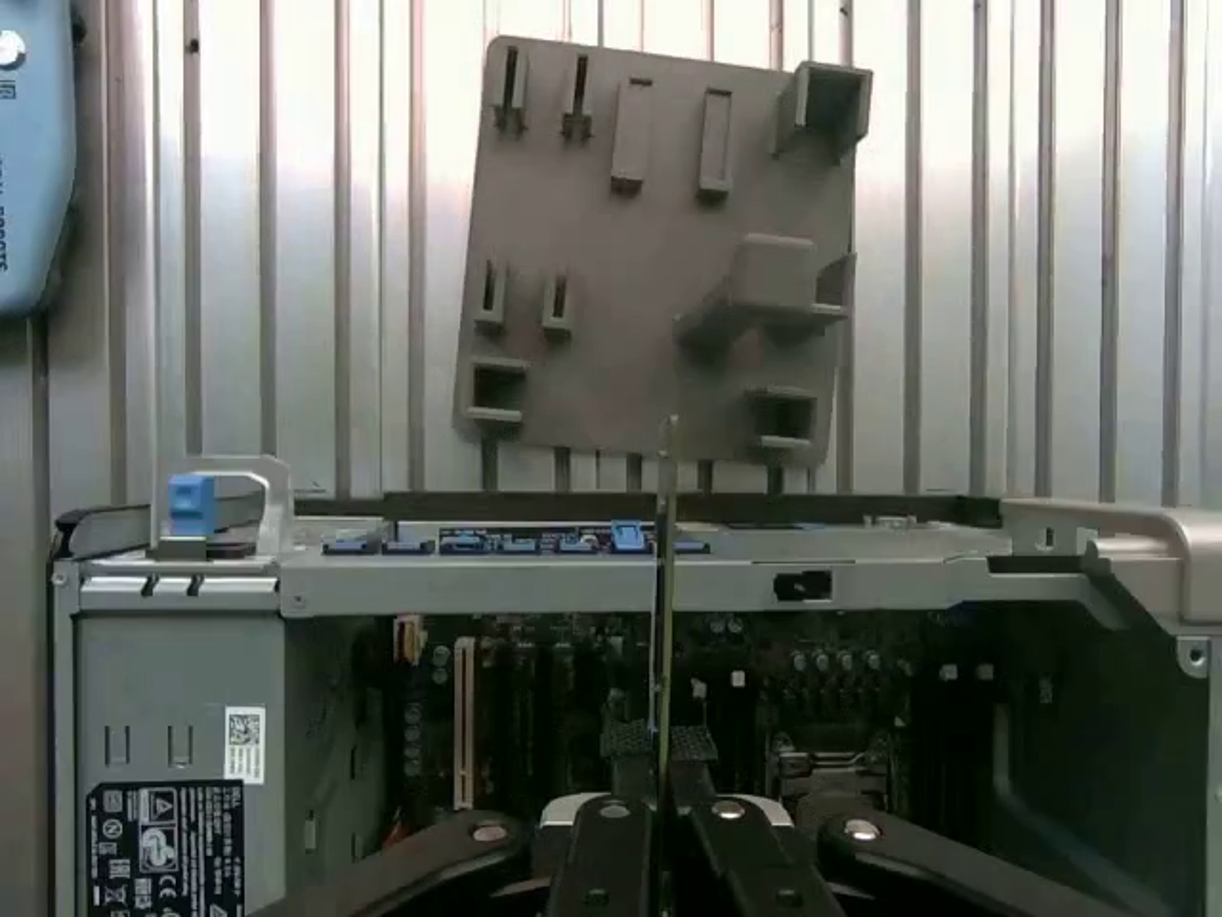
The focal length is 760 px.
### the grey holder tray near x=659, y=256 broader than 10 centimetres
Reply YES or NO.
YES

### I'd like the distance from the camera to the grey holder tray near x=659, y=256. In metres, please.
about 0.410 metres

